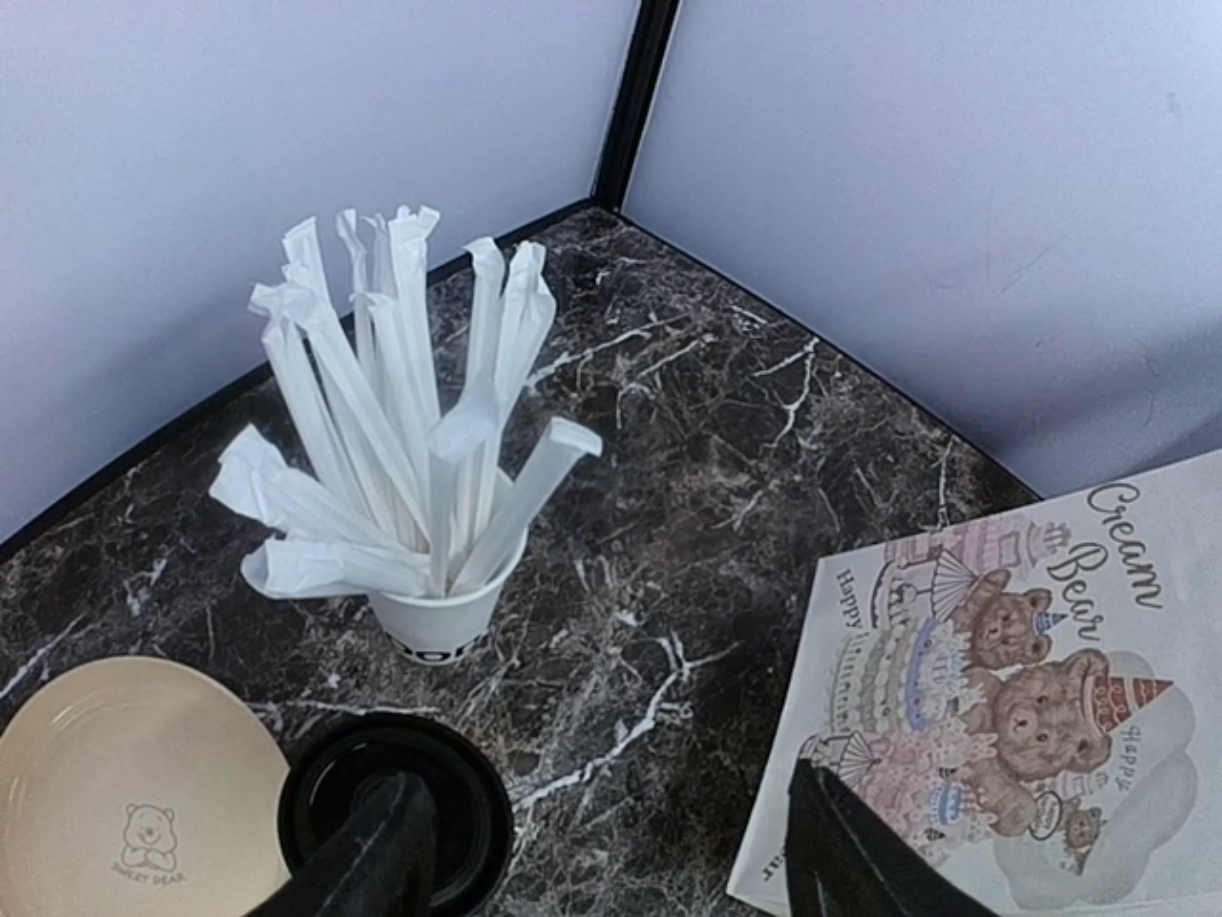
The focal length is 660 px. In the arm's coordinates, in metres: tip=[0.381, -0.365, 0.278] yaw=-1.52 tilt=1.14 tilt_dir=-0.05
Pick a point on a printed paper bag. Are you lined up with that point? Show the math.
Printed paper bag: at (1012, 690)
Going straight down, the gripper lands at: (500, 892)
Gap right in the image ≈ 0.219 m
Gap up in the image ≈ 0.062 m
Image right, in the arm's axes = (cos(yaw), sin(yaw)) = (cos(-1.52), sin(-1.52)) = (0.051, -0.999)
Image up, in the arm's axes = (-sin(yaw), cos(yaw)) = (0.999, 0.051)
Move = gap right · image right + gap up · image up = 0.219 · (0.051, -0.999) + 0.062 · (0.999, 0.051) = (0.073, -0.216) m
Target = tip + move = (0.381, -0.365) + (0.073, -0.216) = (0.454, -0.581) m
Length of the move = √(0.073² + (-0.216)²) = 0.228 m
Lined up (within 0.02 m)? 0.228 ≥ 0.02, so no
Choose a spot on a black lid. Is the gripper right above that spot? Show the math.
Black lid: at (466, 803)
Going straight down, the gripper lands at: (500, 892)
Gap right in the image ≈ -0.021 m
Gap up in the image ≈ 0.026 m
Image right, in the arm's axes = (cos(yaw), sin(yaw)) = (cos(-1.52), sin(-1.52)) = (0.051, -0.999)
Image up, in the arm's axes = (-sin(yaw), cos(yaw)) = (0.999, 0.051)
Move = gap right · image right + gap up · image up = -0.021 · (0.051, -0.999) + 0.026 · (0.999, 0.051) = (0.025, 0.022) m
Target = tip + move = (0.381, -0.365) + (0.025, 0.022) = (0.406, -0.343) m
Length of the move = √(0.025² + 0.022²) = 0.033 m
Lined up (within 0.02 m)? 0.033 ≥ 0.02, so no
